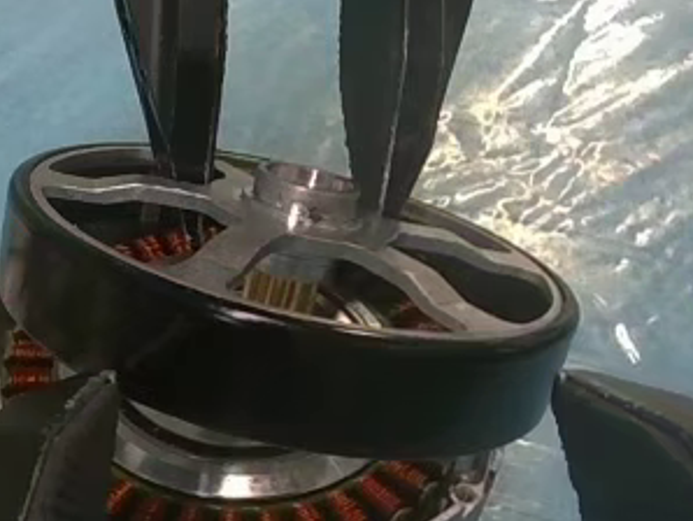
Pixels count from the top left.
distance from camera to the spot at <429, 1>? 14.3 centimetres.
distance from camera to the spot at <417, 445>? 11.2 centimetres.
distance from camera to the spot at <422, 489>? 13.7 centimetres.
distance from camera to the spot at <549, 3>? 34.7 centimetres.
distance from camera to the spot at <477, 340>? 11.2 centimetres.
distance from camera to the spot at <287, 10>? 33.8 centimetres.
